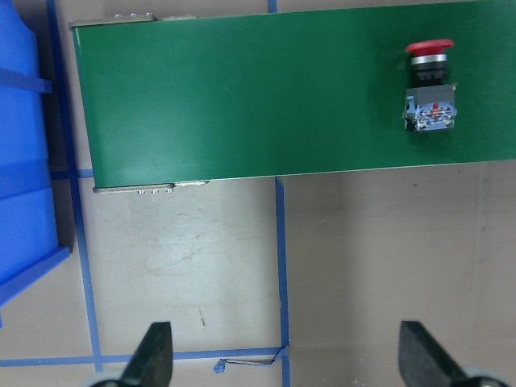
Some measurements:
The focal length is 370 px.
Moving straight along its axis, the tool tip reaches the level of the blue bin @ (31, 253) after 8.7 inches.
To bring the tool in line with the blue bin, nudge it left.
